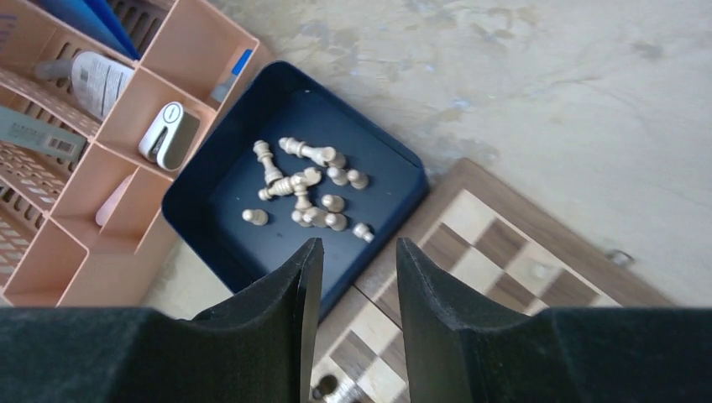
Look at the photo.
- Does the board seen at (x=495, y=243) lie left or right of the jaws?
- right
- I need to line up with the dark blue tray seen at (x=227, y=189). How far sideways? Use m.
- left: 0.142 m
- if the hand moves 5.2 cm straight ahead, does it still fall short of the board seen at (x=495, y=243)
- yes
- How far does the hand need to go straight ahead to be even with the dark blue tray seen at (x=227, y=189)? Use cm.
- 17.4 cm
